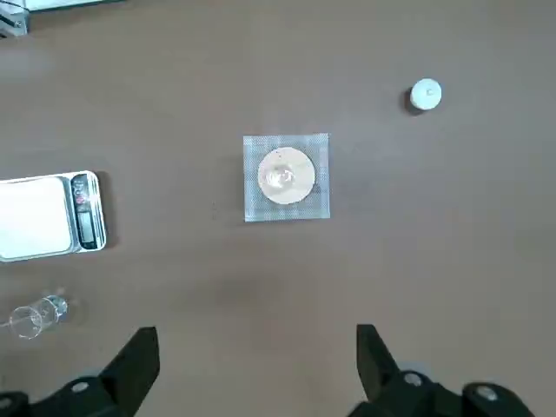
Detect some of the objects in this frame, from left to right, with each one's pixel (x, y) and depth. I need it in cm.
- clear glass beaker: [26, 322], 65.5 cm
- blue mesh square: [258, 208], 50.3 cm
- white round disc: [286, 175], 49.1 cm
- white round disc: [426, 94], 56.9 cm

